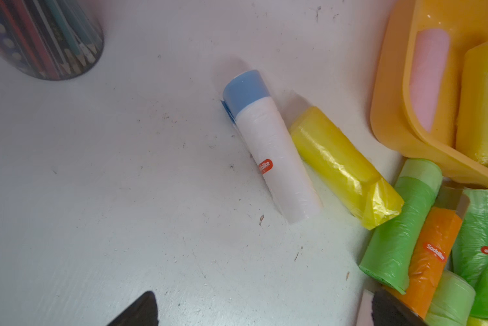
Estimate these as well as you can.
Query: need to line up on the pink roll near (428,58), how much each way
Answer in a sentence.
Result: Move 8.2 inches to the right and 3.6 inches up.
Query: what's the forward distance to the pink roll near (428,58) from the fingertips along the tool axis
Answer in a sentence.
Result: I'd say 9.6 inches.
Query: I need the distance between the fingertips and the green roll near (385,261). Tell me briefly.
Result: roughly 7.5 inches
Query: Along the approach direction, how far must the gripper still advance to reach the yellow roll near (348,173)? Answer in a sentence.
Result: That'd be 5.4 inches.
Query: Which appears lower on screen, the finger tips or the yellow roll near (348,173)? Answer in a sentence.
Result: The finger tips are lower in the photo.
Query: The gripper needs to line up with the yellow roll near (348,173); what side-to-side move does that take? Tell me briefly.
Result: Probably 3.5 inches to the right.
